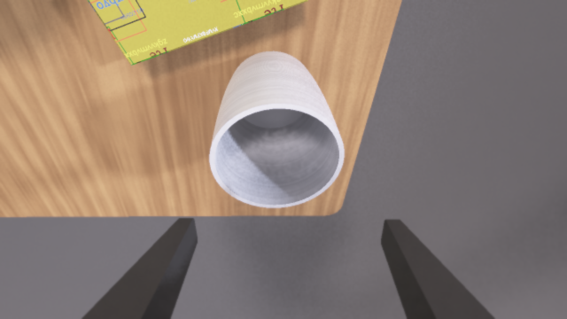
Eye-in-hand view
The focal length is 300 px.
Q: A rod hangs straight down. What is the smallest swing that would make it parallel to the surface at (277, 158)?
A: 3 degrees
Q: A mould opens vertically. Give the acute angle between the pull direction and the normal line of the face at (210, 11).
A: 0 degrees
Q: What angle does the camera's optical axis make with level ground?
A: 50 degrees
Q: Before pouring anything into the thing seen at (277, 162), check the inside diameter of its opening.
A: 59 millimetres
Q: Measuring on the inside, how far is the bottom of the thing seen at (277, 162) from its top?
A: 68 millimetres
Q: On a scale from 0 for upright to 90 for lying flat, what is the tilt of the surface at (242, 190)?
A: 0 degrees
